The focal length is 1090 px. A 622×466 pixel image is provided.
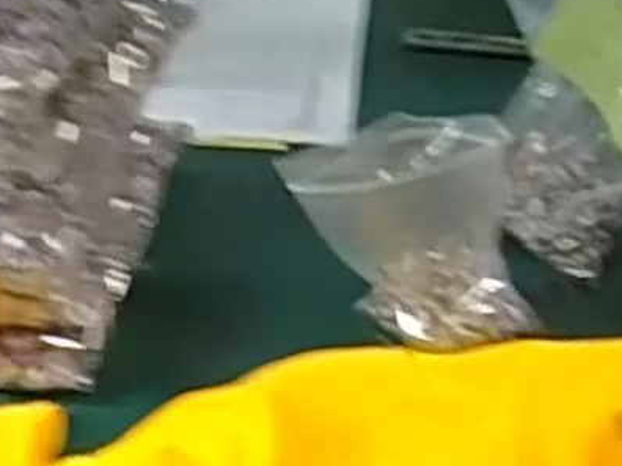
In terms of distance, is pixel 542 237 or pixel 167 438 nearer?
pixel 167 438

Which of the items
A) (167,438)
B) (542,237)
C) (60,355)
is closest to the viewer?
(167,438)

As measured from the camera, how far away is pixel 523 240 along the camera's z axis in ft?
1.865

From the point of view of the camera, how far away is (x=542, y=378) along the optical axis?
456 millimetres

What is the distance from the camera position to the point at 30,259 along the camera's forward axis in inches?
17.20

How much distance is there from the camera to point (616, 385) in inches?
17.06

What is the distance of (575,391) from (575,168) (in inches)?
7.69

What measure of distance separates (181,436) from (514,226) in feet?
0.742

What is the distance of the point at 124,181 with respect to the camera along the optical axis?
591 mm

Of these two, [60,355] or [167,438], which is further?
[60,355]

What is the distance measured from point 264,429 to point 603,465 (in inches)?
5.41

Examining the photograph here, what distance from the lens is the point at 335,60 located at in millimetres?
727

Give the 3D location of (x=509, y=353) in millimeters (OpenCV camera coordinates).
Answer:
(87, 53, 468)

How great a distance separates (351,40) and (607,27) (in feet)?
0.762

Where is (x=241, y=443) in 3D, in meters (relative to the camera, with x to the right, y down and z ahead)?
(-0.027, 0.082, 0.422)

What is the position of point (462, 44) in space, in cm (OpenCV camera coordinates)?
(9.9, -12.2, 71.5)

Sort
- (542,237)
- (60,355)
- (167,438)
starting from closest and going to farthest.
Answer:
1. (167,438)
2. (60,355)
3. (542,237)

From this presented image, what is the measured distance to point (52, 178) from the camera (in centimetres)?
46.6

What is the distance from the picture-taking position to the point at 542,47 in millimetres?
585

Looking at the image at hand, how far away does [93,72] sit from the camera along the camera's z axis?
52.1 centimetres

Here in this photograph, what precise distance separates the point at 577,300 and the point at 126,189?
9.64 inches

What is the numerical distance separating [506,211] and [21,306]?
250mm
